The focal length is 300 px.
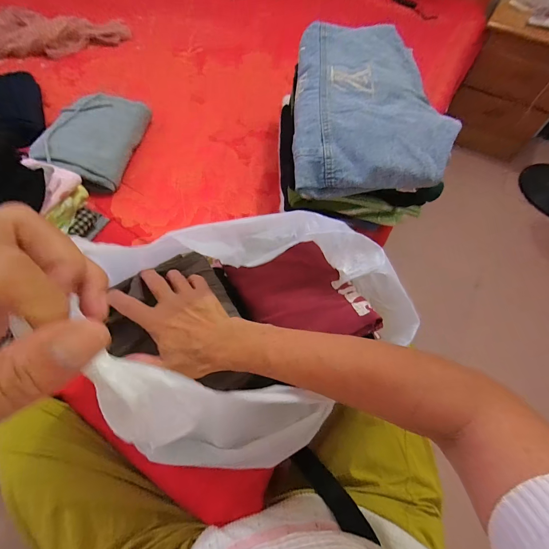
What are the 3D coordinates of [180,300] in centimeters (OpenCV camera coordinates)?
(-10.6, 3.0, 33.6)

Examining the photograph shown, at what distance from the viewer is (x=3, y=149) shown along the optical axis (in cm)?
41.0

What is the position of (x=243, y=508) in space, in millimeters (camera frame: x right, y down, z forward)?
(-40, 305, 389)

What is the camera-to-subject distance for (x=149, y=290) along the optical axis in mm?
352

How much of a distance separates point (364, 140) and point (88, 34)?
3.444 feet

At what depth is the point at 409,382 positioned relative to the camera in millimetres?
237

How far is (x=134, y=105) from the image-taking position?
702 mm

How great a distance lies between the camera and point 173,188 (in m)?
0.67

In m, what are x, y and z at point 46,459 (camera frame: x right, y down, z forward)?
(-0.290, 0.235, 0.379)

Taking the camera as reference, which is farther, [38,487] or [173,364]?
[38,487]

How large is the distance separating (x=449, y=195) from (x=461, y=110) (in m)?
0.48

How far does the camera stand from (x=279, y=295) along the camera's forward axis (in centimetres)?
42.3

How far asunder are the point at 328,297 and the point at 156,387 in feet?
0.93

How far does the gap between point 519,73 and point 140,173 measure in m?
1.71

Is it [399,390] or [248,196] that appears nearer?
[399,390]

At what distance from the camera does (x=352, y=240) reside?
37.6 cm

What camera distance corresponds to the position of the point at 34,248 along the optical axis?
4.97 inches

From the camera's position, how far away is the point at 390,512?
400 millimetres

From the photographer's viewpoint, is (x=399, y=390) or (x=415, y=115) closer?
(x=399, y=390)

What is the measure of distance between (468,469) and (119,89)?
42.73 inches

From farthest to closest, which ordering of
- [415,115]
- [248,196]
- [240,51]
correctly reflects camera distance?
1. [240,51]
2. [248,196]
3. [415,115]

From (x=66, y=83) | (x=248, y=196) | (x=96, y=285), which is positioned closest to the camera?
(x=96, y=285)

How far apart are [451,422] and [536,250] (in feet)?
5.14
